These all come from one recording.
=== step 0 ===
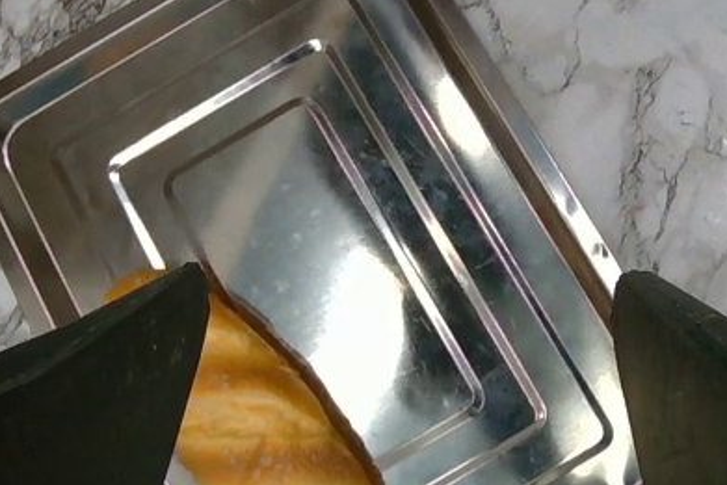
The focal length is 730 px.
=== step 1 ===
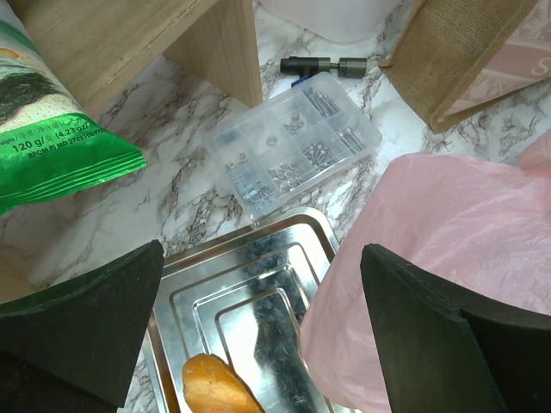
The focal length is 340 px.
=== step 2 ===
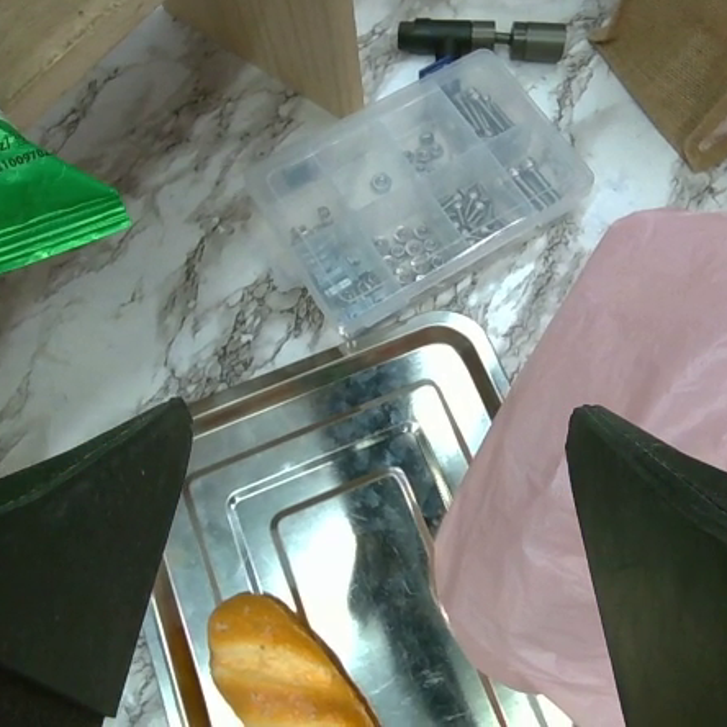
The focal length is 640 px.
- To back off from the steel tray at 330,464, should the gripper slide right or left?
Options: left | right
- right
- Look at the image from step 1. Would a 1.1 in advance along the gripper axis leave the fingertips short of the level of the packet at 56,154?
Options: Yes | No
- Yes
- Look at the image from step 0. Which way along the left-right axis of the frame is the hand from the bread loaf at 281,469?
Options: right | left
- right
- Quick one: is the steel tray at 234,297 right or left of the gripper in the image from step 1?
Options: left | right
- left
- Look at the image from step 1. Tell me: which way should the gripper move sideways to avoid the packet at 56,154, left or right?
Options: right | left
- right
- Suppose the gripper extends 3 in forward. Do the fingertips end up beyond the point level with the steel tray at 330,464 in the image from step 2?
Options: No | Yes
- No
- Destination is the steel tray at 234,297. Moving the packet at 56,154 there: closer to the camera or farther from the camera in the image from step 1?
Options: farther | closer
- farther
